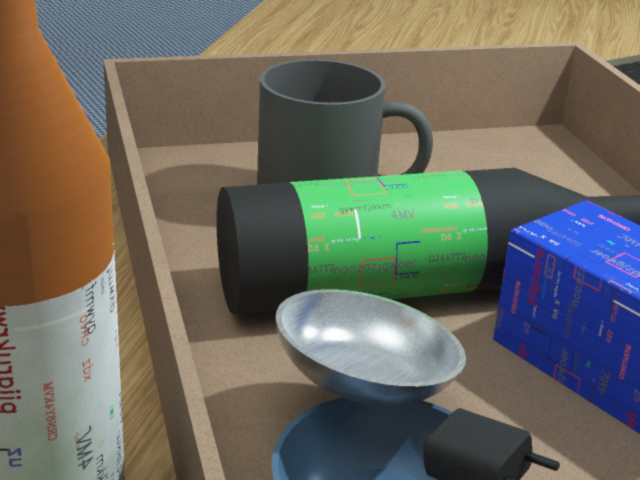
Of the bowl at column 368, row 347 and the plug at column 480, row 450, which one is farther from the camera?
the bowl

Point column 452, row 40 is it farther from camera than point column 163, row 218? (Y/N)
Y

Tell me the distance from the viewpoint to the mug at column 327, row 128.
0.694 m

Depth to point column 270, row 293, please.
0.607 m

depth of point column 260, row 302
0.611 m

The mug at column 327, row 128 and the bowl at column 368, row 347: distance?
0.190 m

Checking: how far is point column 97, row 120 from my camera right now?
3.057 m

